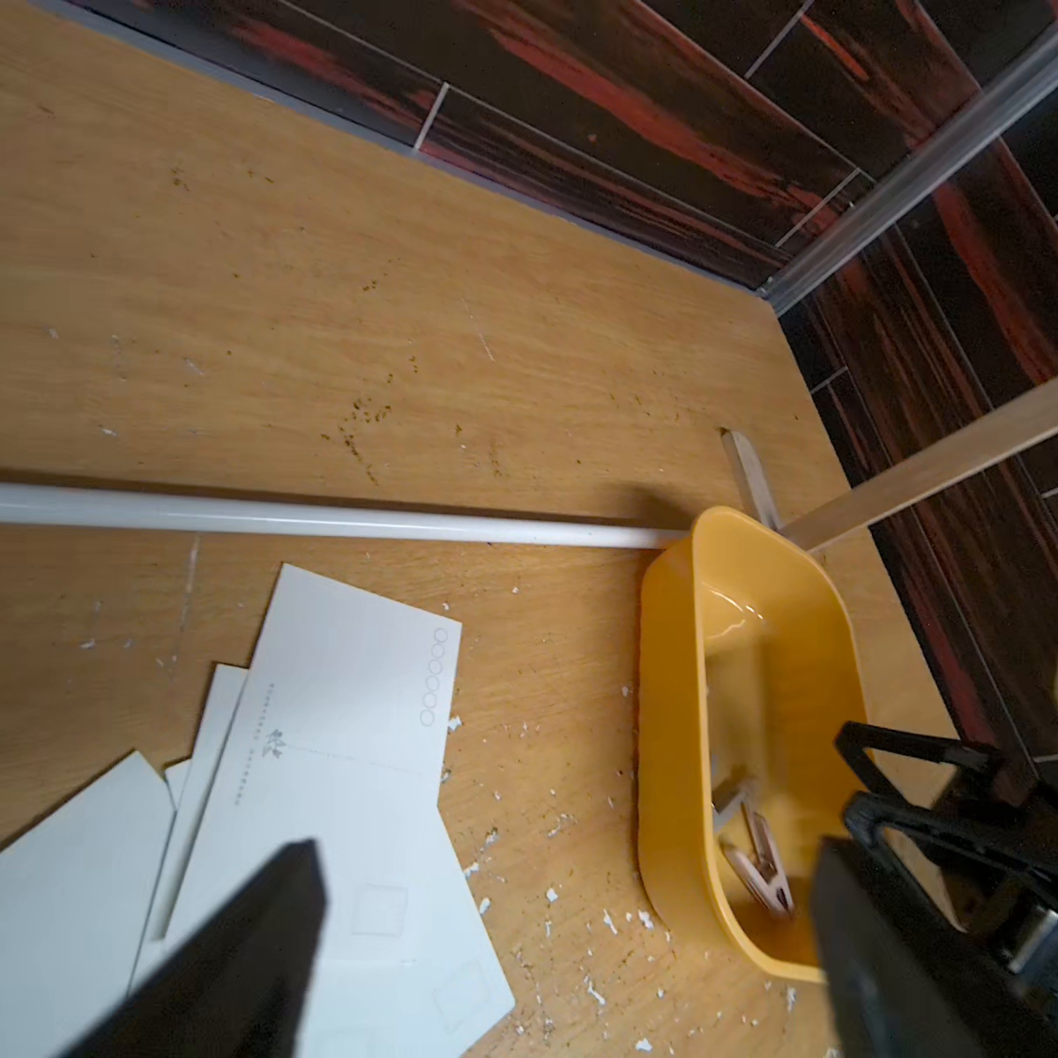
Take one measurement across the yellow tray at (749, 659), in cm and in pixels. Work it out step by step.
True span: about 23.7 cm
Edges: (747, 957), (755, 521)
Span in the image = sqrt((755 - 747)^2 + (957 - 521)^2) = 436 px
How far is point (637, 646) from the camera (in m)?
0.39
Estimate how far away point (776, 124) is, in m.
0.55
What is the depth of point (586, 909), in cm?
29.5
